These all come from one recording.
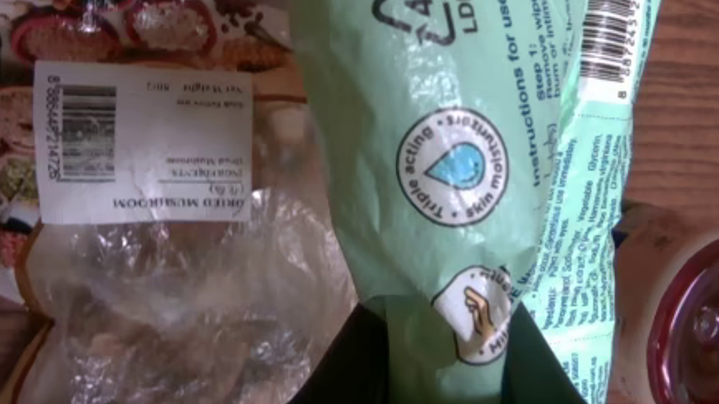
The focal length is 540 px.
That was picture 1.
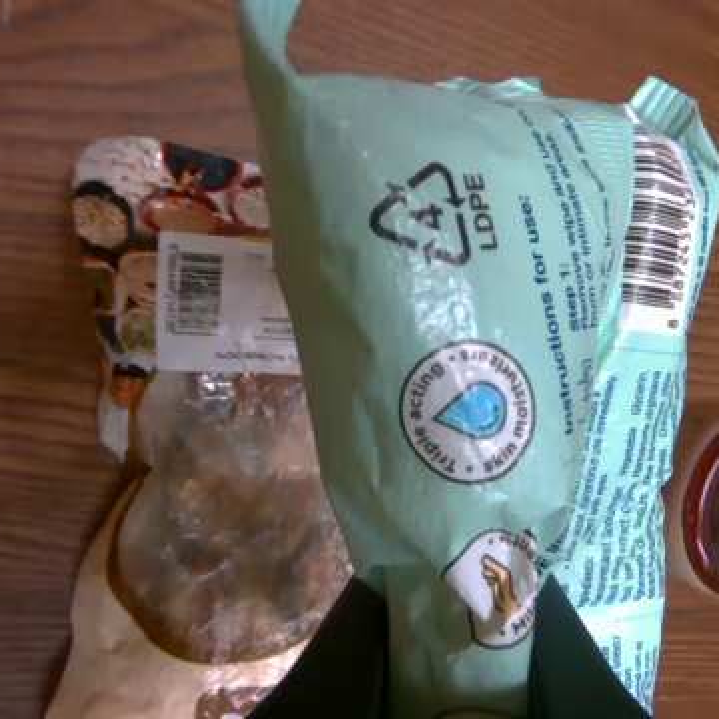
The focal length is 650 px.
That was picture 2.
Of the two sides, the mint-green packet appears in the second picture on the right.
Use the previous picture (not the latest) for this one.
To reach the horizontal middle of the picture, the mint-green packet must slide left.
